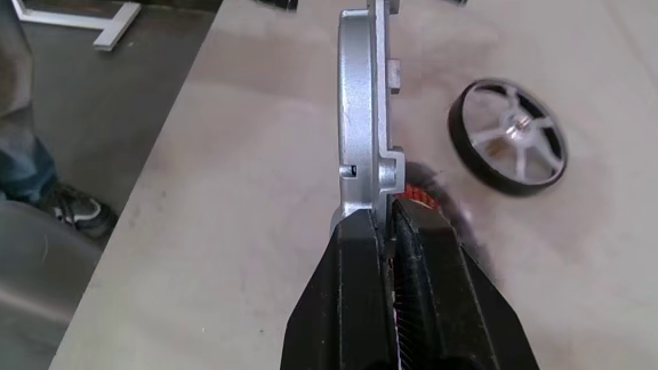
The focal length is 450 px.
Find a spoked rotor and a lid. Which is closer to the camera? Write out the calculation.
Spoked rotor: pixel (508, 137), depth ≈ 29.5 cm
Lid: pixel (366, 88), depth ≈ 10.5 cm
Depths: 10.5 < 29.5
Closer to the camera: lid
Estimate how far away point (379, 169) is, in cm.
9.6
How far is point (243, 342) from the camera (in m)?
0.209
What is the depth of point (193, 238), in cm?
24.1
